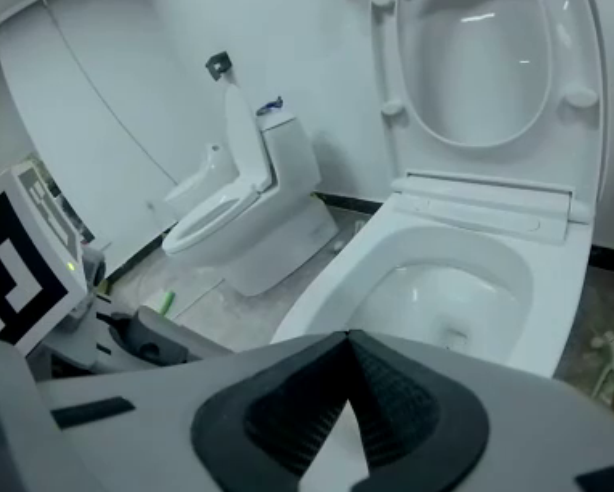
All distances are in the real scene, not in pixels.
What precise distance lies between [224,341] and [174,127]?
6.738 feet

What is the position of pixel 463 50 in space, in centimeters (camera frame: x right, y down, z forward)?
(25.0, -32.0, 26.8)

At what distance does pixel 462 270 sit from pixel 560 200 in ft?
0.739

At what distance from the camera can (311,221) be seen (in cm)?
116.0

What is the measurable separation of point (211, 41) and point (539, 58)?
180.4cm

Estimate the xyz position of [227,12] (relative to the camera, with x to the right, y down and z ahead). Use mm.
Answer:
(-492, -1234, 958)

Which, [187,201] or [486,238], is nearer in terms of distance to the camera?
[486,238]

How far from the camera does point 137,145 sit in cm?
196.5

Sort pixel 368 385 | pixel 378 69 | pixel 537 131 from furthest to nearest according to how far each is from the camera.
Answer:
pixel 378 69, pixel 537 131, pixel 368 385

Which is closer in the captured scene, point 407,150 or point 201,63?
point 407,150

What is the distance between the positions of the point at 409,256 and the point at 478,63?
37.2 cm

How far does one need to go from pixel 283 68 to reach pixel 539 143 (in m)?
1.120

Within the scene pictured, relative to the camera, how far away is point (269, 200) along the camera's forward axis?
957 mm

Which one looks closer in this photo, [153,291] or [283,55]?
[283,55]

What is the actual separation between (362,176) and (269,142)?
17.99 inches

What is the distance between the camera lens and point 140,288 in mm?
1864

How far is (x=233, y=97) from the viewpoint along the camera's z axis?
2.916 feet

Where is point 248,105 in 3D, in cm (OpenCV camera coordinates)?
(-23.8, -52.4, 83.0)

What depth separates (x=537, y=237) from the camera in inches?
9.85

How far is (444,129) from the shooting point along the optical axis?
365 millimetres

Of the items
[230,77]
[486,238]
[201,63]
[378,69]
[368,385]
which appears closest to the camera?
[368,385]

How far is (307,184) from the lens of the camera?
101.8cm

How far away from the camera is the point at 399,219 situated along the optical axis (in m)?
0.437
